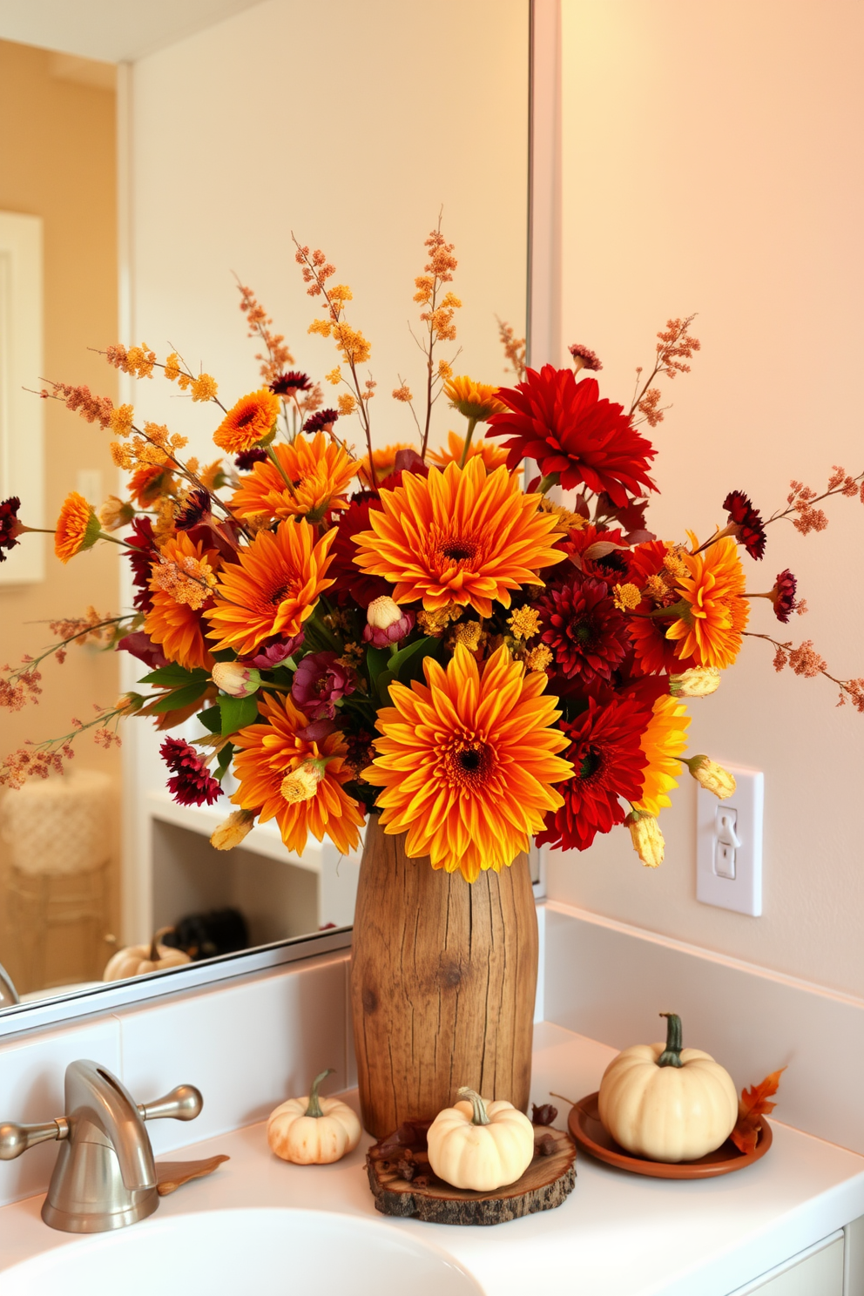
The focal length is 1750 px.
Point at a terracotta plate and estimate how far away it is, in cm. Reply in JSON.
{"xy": [658, 1169], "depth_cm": 128.5}
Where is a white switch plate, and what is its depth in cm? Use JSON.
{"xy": [719, 847], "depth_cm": 143.9}
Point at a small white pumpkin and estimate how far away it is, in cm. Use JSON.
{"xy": [667, 1099], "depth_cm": 128.7}
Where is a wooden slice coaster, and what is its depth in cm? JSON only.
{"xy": [462, 1200], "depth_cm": 121.7}
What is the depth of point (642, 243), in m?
1.485
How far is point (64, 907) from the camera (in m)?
1.316
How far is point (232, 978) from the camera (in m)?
1.388
